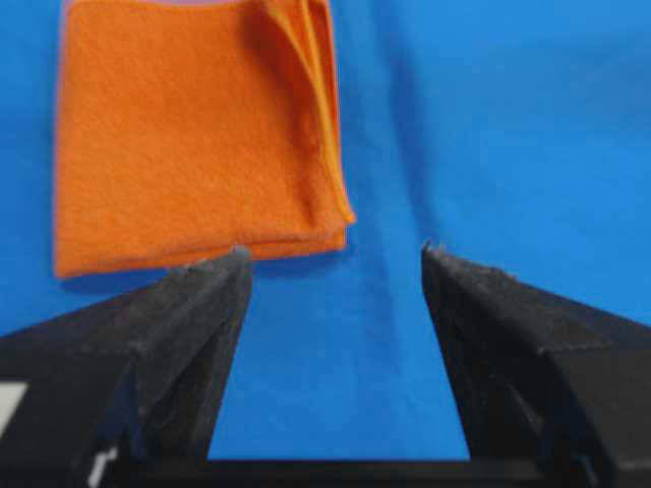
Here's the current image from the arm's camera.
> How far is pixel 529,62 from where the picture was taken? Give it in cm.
Maybe 35.2 cm.
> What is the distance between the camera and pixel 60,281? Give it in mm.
Roughly 319 mm.
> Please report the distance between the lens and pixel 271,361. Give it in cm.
30.6 cm.
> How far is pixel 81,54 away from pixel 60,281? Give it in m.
That's roughly 0.123 m.
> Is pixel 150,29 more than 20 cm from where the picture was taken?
yes
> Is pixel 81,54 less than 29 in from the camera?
yes
